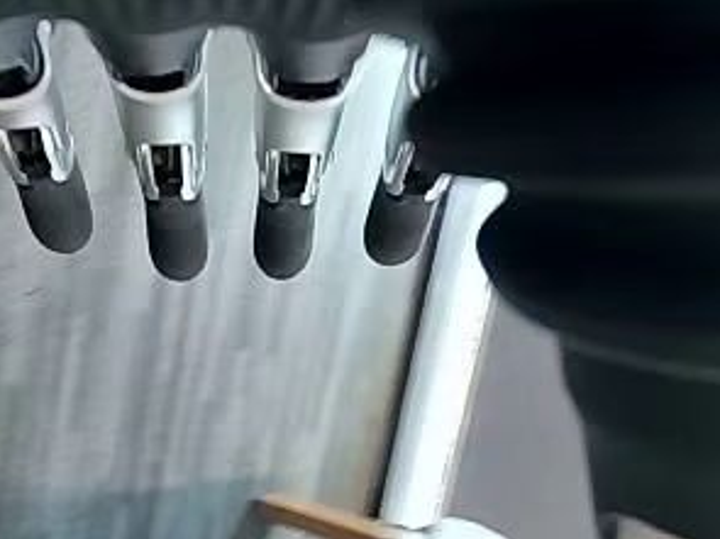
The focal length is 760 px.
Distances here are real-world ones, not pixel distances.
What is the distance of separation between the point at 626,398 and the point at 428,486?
151.0cm

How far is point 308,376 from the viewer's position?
4.574ft

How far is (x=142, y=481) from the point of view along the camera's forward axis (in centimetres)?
103.4

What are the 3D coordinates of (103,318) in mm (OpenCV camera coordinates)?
(-318, 58, 933)

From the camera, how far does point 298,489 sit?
1.428m

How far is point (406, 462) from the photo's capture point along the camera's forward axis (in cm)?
155.5

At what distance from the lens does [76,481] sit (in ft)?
3.034

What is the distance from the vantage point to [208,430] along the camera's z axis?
1.153 m

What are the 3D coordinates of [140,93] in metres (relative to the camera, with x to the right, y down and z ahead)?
(-0.040, -0.031, 0.144)

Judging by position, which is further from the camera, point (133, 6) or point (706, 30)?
point (133, 6)

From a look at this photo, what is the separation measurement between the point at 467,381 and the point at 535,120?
1522 mm

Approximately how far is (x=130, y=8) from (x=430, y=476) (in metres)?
1.514

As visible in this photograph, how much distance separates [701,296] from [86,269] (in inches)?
35.75

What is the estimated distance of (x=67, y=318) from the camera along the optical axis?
88.2 cm

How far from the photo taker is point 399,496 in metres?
1.545

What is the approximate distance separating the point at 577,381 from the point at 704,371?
0.047 ft

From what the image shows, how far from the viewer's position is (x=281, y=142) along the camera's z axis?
0.517 ft

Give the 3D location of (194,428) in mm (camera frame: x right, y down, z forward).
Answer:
(-250, 237, 1120)

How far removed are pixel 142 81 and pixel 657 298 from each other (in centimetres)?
10.4
